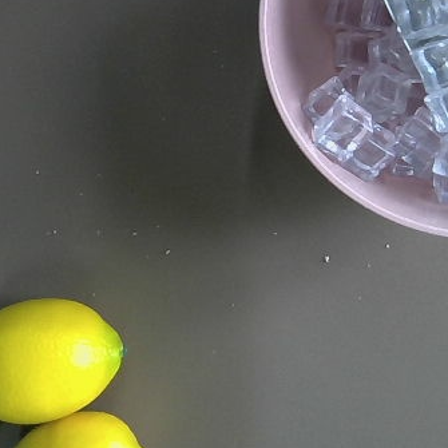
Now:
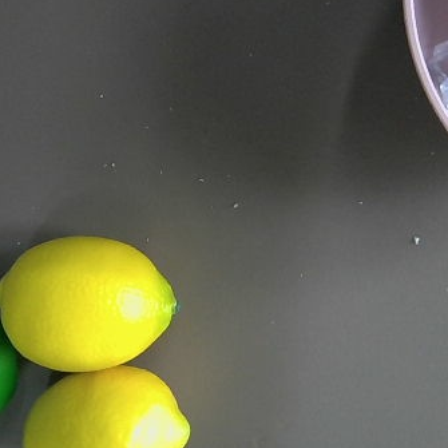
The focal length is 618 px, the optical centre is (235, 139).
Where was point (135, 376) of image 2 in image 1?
[94, 419]
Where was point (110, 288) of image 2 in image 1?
[60, 341]
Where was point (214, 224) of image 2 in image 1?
[151, 271]
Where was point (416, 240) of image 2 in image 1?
[326, 258]
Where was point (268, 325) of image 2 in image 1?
[211, 355]
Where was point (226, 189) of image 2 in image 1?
[158, 238]
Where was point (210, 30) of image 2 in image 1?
[125, 101]
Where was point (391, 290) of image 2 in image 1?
[313, 307]
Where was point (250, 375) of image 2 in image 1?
[202, 403]
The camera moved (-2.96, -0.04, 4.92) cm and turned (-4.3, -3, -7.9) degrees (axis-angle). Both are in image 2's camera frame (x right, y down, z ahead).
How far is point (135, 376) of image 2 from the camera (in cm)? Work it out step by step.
Match in image 1: (94, 419)
Lens distortion: small
Without the rotation = (94, 419) rotated by (4.3, 3, 7.9) degrees = (99, 343)
Disparity in x = 99 − 135 = -36 px
Pixels from centre = 99 − 235 = -136 px
Depth = (focal length × move right − pixels from centre × move ahead) ÷ disparity = (618 × (-2.96) − (-136) × 4.92) ÷ (-36) = (-1829.28 − (-669.12)) ÷ (-36) = -1160.16 ÷ (-36) = 32.2 cm
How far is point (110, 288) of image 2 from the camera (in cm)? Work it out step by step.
Match in image 1: (60, 341)
Lens distortion: small
Without the rotation = (60, 341) rotated by (4.3, 3, 7.9) degrees = (76, 266)
Disparity in x = 76 − 110 = -34 px
Pixels from centre = 76 − 235 = -159 px
Depth = (focal length × move right − pixels from centre × move ahead) ÷ disparity = (618 × (-2.96) − (-159) × 4.92) ÷ (-34) = (-1829.28 − (-782.28)) ÷ (-34) = -1047 ÷ (-34) = 30.8 cm
